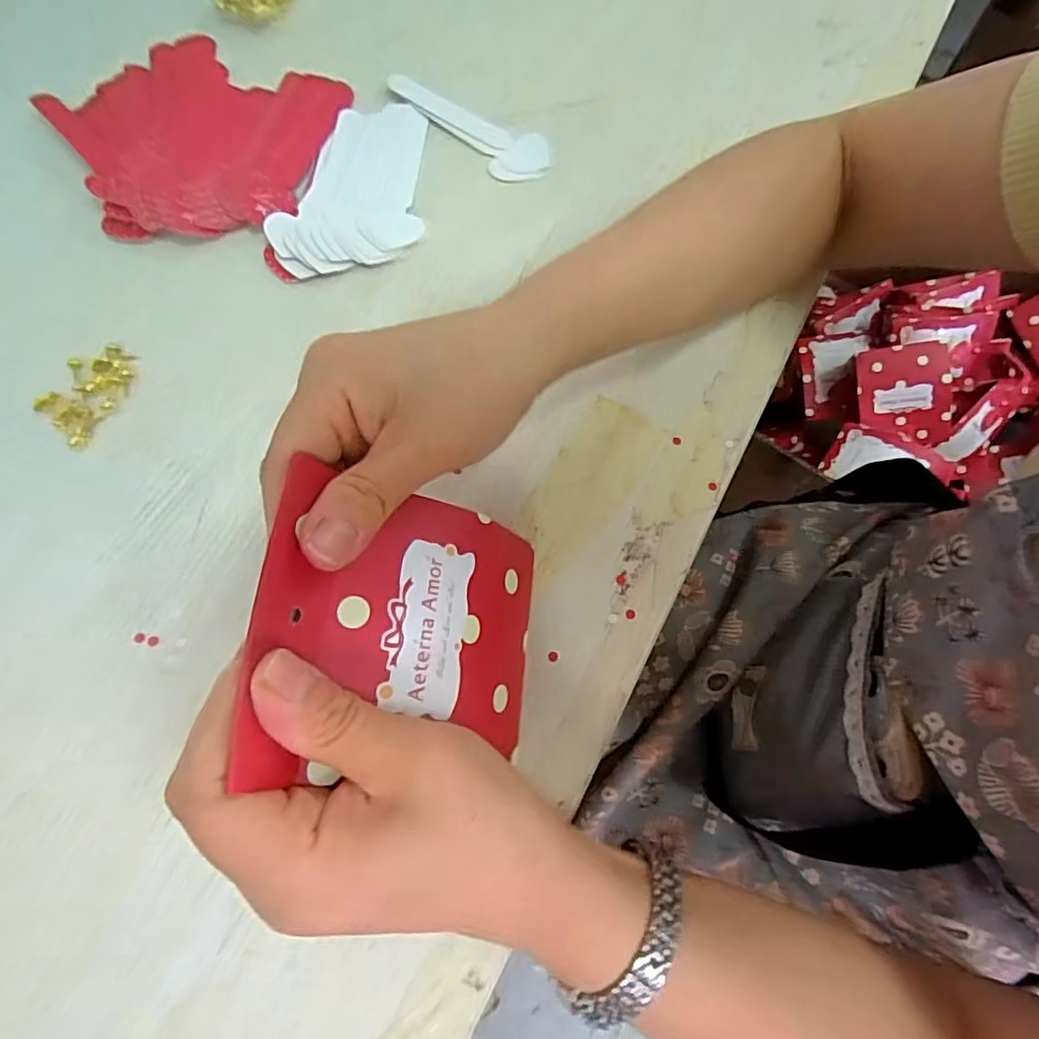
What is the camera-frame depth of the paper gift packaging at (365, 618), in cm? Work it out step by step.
Edges: (317, 458), (319, 787)
Actual size parallel to the image plane ≈ 11.7 cm
Size in the image = √((319 - 317)² + (787 - 458)²) = 329 px
Focal length ≈ 580 px
Distance = focal length × actual size / size in the image = 580 × 11.7 / 329 = 20.6 cm
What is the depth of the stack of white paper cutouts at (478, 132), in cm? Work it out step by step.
Edges: (387, 91), (551, 162)
Actual size parallel to the image plane ≈ 11.8 cm
Size in the image = √((551 - 387)² + (162 - 91)²) = 179 px
Distance = focal length × actual size / size in the image = 580 × 11.8 / 179 = 38.2 cm
